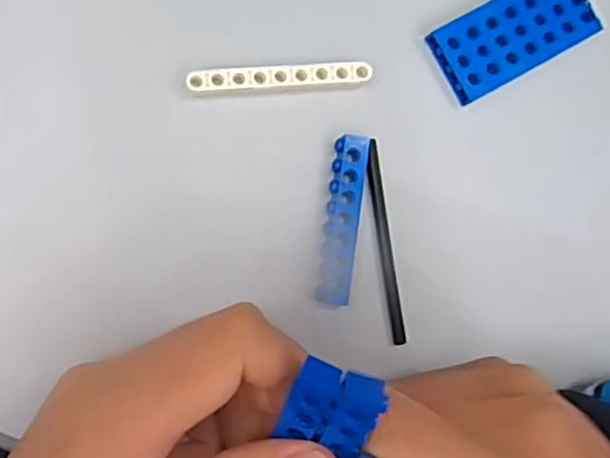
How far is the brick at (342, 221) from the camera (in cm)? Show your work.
Edges: (353, 135), (330, 307)
True size ≈ 6.5 cm
Size in the image = sqrt((353 - 330)^2 + (307 - 135)^2) = 174 px
Focal length ≈ 670 px
Distance = focal length * true size / size in the image = 670 * 6.5 / 174 = 25.0 cm
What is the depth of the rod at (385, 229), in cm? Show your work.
Edges: (369, 143), (399, 346)
True size ≈ 7.8 cm
Size in the image = sqrt((399 - 369)^2 + (346 - 143)^2) = 205 px
Distance = focal length * true size / size in the image = 670 * 7.8 / 205 = 25.5 cm
